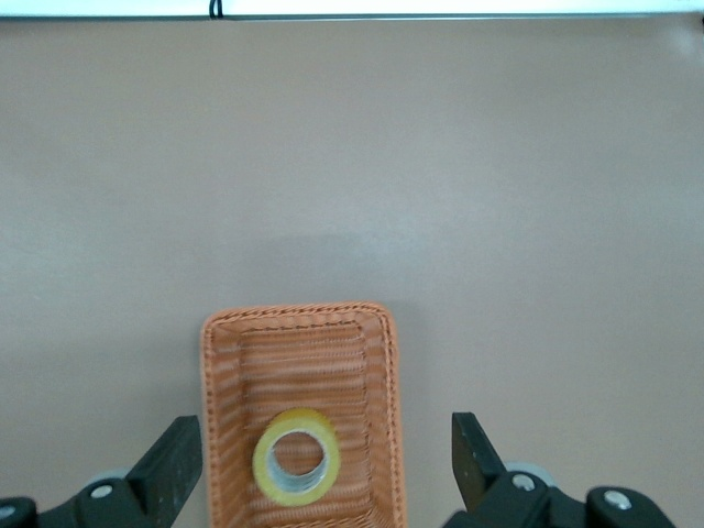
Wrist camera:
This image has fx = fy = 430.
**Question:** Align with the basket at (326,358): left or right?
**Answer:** left

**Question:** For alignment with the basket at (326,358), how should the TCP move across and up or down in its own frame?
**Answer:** left: 2.4 centimetres, down: 11.3 centimetres

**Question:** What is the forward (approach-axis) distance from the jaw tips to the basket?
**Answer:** 40.5 centimetres

